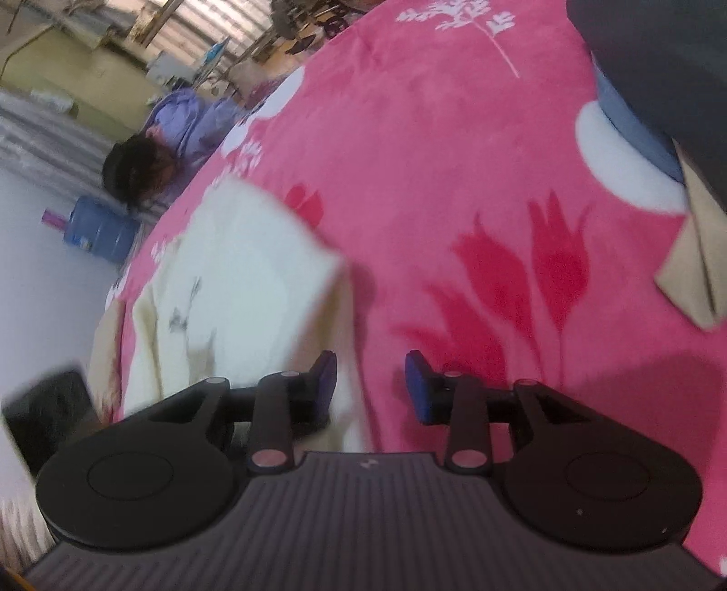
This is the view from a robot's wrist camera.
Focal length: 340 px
**Question:** Identify whichever of the point at (149, 148) and the point at (140, 101) lies farther from the camera. Answer in JSON.
**Answer:** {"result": "point at (140, 101)"}

**Question:** Which of these is closer to the viewer: the point at (121, 154) or the point at (125, 65)? Answer in JSON.
**Answer:** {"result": "point at (121, 154)"}

**Question:** Of the two, the point at (193, 155) and the point at (94, 263), which one is farther back? Answer in JSON.
**Answer:** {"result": "point at (94, 263)"}

**Question:** How far does the point at (94, 263) sit from the point at (219, 52) (metres)? Round it. Answer in JSON.
**Answer:** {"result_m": 1.3}

**Question:** Camera-to-point at (219, 52) range (metres)? Round it. Answer in JSON.
**Answer:** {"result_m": 1.4}

